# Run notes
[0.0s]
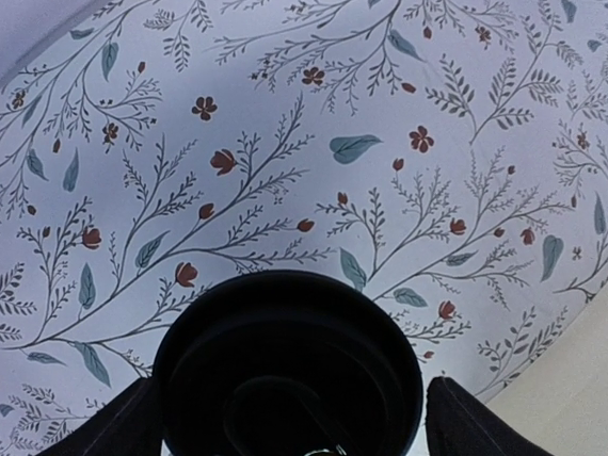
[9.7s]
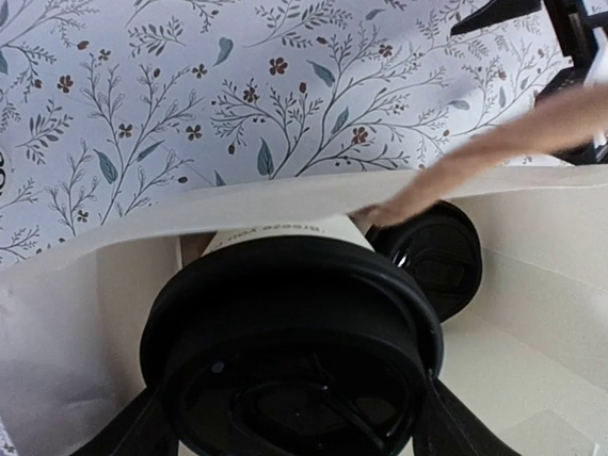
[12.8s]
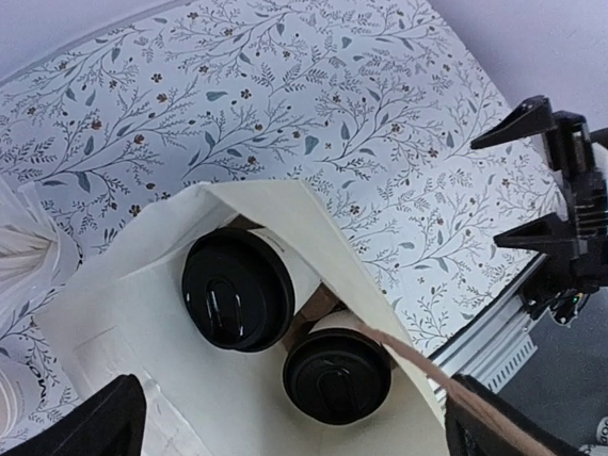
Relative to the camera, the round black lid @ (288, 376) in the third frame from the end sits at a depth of 9.4 cm.
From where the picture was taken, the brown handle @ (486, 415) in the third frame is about 7.2 cm away.
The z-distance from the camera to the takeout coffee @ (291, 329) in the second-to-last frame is 7.1 cm.
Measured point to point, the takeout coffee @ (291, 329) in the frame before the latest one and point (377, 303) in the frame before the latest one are 2.4 cm apart.
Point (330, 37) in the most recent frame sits 57.8 cm from the camera.
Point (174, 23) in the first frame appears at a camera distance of 22.6 cm.
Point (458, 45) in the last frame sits 65.3 cm from the camera.
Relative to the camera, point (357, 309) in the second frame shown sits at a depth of 7.9 cm.
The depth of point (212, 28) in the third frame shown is 53.2 cm.
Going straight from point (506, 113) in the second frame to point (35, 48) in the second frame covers 48.8 cm.
